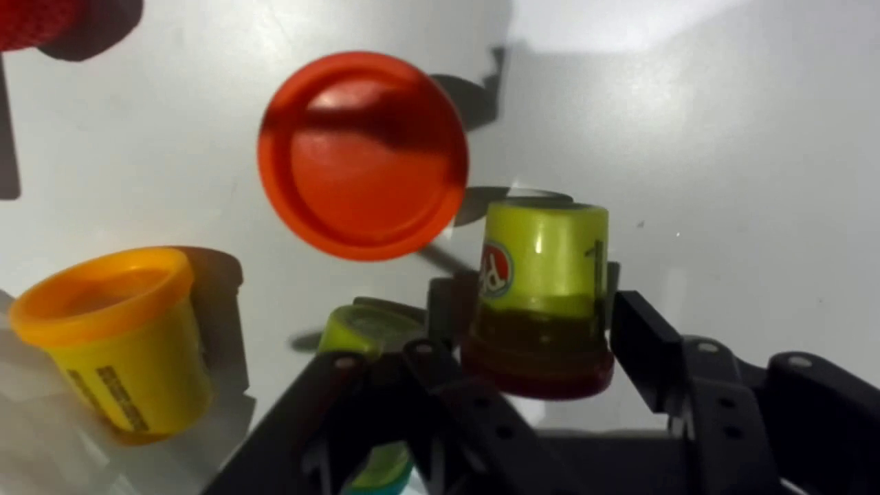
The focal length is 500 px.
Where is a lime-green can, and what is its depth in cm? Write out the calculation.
Position in the image: (544, 261)
Edges: (478, 297), (611, 297)
Apparent size = 611 - 478 = 133 px
True size ≈ 4.2 cm
Depth = focal length · true size / apparent size = 500 · 4.2 / 133 = 15.8 cm
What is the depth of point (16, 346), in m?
0.193
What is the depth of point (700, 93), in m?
0.166
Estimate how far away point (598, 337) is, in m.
0.154
